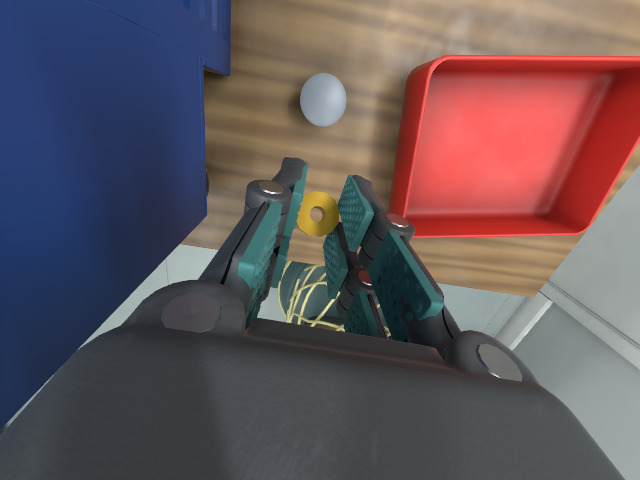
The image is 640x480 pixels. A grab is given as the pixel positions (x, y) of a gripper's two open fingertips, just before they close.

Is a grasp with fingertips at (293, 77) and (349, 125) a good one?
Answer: Yes

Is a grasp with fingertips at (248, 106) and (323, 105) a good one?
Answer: No

